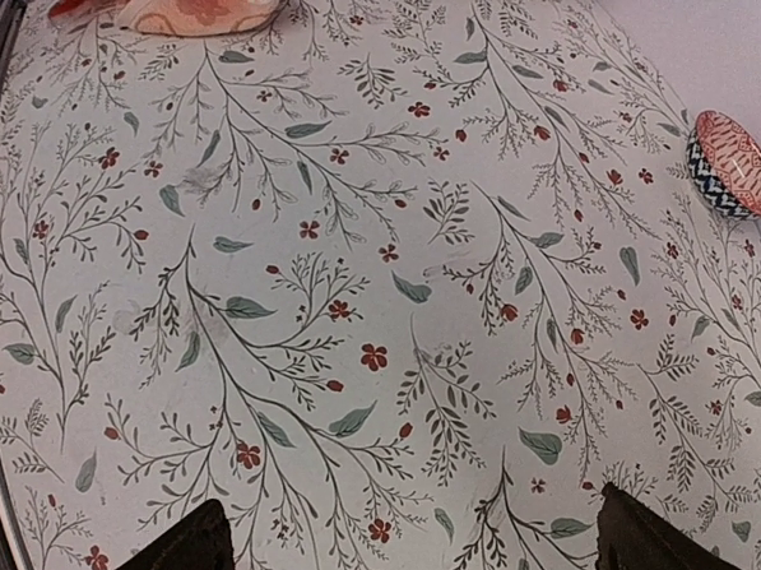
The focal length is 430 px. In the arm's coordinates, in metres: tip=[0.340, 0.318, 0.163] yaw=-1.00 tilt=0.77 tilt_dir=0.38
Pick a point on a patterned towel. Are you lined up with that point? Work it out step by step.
Patterned towel: pixel (176, 18)
Spot straight below the gripper: (368, 474)
Offset right in the picture ≈ -0.183 m
Offset up in the picture ≈ 0.360 m
Picture right, in the arm's axes = (cos(yaw), sin(yaw)) = (cos(-1.00), sin(-1.00)) = (0.540, -0.841)
Picture up, in the arm's axes = (-sin(yaw), cos(yaw)) = (0.841, 0.540)
Move = offset right × picture right + offset up × picture up = -0.183 × (0.540, -0.841) + 0.360 × (0.841, 0.540) = (0.204, 0.348) m
Target = tip + move = (0.340, 0.318) + (0.204, 0.348) = (0.544, 0.666) m
Length of the move = √(0.204² + 0.348²) = 0.403 m
Lined up (within 0.02 m)? 0.403 ≥ 0.02, so no
